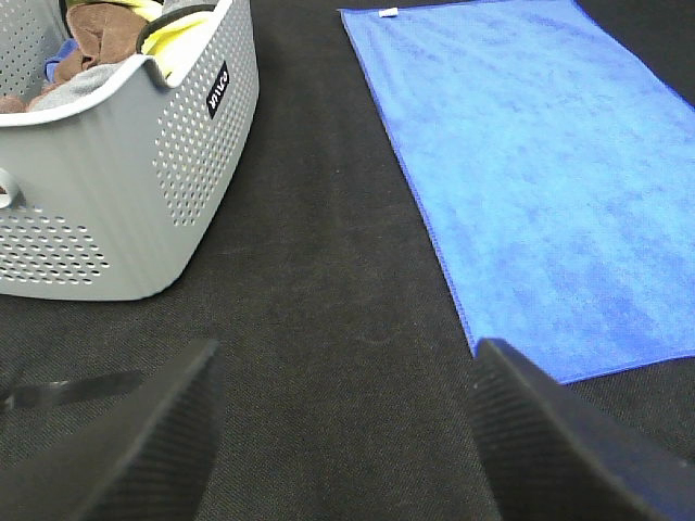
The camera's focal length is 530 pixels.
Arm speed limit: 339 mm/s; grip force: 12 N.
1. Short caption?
Laundry basket beside a blue cloth
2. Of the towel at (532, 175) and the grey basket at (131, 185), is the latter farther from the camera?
no
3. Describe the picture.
A blue cloth lies flat on a black surface next to a light grey perforated basket of cloths, with dark gripper fingers in the foreground.
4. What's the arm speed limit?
The arm speed limit is 339 mm/s.
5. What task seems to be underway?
The robot seems to be folding or laying out cloths from a laundry basket.
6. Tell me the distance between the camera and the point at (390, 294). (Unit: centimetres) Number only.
43.2
